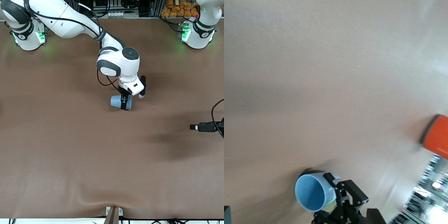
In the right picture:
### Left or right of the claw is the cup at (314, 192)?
right

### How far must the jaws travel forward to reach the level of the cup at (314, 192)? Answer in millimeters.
346 millimeters

